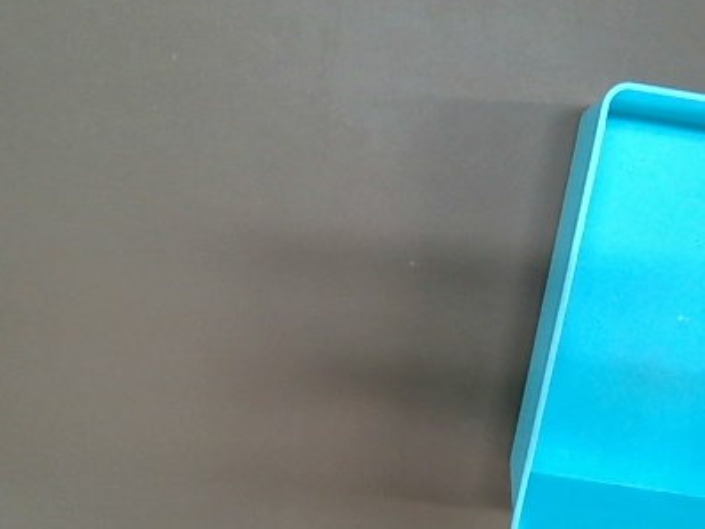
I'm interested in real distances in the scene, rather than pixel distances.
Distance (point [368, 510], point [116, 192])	34 cm
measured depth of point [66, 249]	57 cm
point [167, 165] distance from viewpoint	55 cm
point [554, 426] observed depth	55 cm
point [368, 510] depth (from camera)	59 cm
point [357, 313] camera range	56 cm
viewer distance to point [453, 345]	55 cm
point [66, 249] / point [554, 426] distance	43 cm
